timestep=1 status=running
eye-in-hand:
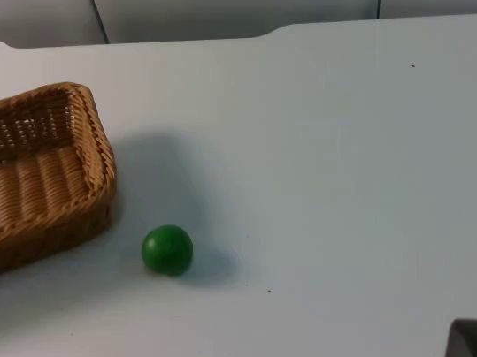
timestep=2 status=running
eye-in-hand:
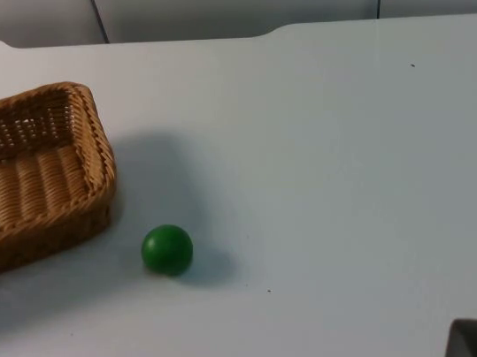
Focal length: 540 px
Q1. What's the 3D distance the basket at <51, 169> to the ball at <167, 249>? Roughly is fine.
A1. 20 centimetres

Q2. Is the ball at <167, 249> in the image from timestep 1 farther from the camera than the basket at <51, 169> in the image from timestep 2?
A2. no

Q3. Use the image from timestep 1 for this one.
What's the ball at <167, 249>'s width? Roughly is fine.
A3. 4 centimetres

